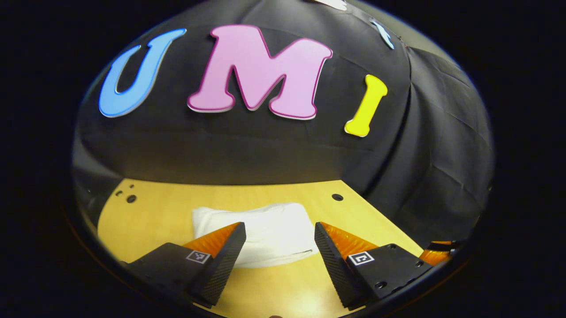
Tell me the distance from the viewpoint to point column 285, row 240. Answer in a sentence.
Judging by eye, point column 285, row 240 is 31.1cm from the camera.
Tell me the distance from the viewpoint to point column 278, row 175. Answer in a sentence.
Judging by eye, point column 278, row 175 is 50.6cm from the camera.
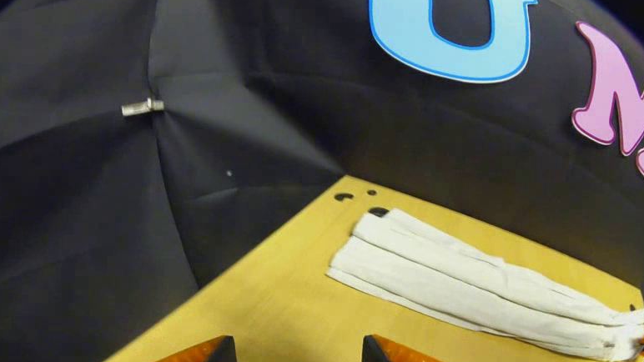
Tell me the distance from the viewpoint to point column 425, row 297. Answer in a sentence.
Judging by eye, point column 425, row 297 is 33.8cm from the camera.
Tell me the distance from the viewpoint to point column 470, row 57. Answer in a sentence.
Judging by eye, point column 470, row 57 is 37.5cm from the camera.
